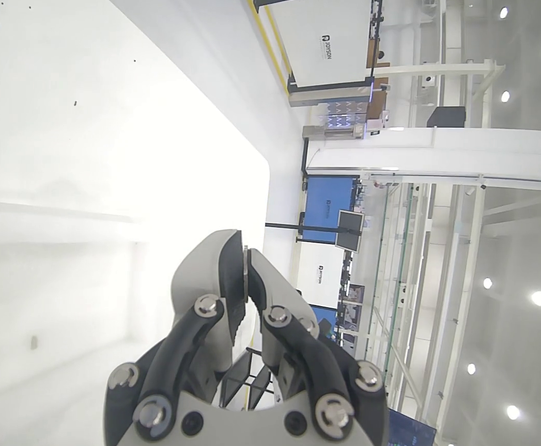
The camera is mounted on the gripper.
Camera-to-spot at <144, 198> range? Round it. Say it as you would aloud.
one foot
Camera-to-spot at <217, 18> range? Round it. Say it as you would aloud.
six feet
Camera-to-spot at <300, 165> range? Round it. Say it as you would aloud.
sixteen feet
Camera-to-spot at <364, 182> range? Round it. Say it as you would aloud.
sixteen feet
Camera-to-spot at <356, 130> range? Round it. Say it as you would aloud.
fifteen feet
